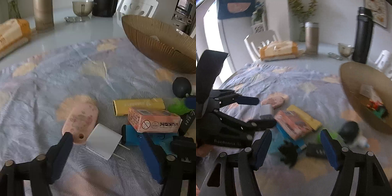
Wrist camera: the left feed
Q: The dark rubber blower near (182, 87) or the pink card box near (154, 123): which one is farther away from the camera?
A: the dark rubber blower
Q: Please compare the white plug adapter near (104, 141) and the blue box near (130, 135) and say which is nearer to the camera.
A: the white plug adapter
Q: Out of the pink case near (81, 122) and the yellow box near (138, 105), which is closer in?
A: the pink case
